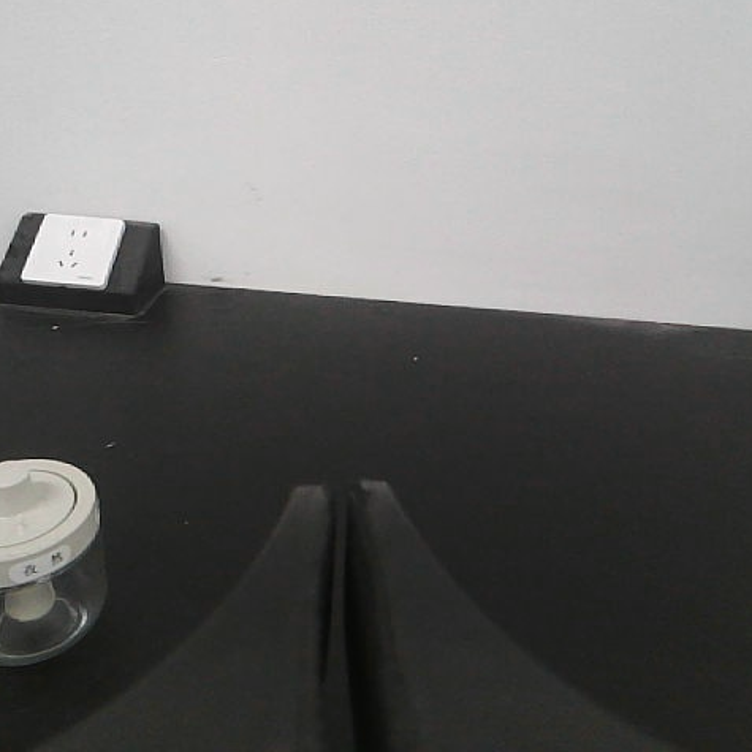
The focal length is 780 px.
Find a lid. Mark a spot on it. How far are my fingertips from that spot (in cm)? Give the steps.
Where the fingertips would meet: pixel (341, 541), depth ≈ 12.0 cm
Lid: pixel (11, 523), depth ≈ 38.3 cm
Forward = object depth - fingertip depth = 38.3 - 12.0 = 26.3 cm
Right of the fingertips ≈ -16.0 cm
Down from the fingertips ≈ 5.6 cm
Straight-line distance = sqrt(forward^2 + right^2 + down^2) = sqrt(26.3^2 + (-16.0)^2 + 5.6^2) = 31.3 cm
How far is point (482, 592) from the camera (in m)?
0.473
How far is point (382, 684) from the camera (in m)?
0.079
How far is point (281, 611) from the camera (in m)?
0.082
